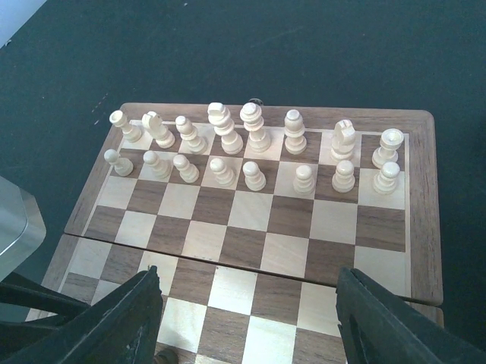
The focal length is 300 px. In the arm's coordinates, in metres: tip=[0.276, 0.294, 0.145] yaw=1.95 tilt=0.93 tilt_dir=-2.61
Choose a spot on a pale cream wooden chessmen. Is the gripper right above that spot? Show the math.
Pale cream wooden chessmen: pixel (254, 144)
Spot straight below the gripper: (281, 309)
Offset right in the picture ≈ -0.014 m
Offset up in the picture ≈ 0.123 m
Picture right, in the arm's axes = (cos(yaw), sin(yaw)) = (cos(1.95), sin(1.95)) = (-0.370, 0.929)
Picture up, in the arm's axes = (-sin(yaw), cos(yaw)) = (-0.929, -0.370)
Move = offset right × picture right + offset up × picture up = -0.014 × (-0.370, 0.929) + 0.123 × (-0.929, -0.370) = (-0.109, -0.059) m
New position = tip + move = (0.276, 0.294) + (-0.109, -0.059) = (0.167, 0.235) m
Length of the move = √((-0.109)² + (-0.059)²) = 0.124 m
Lined up (within 0.02 m)? 0.124 ≥ 0.02, so no
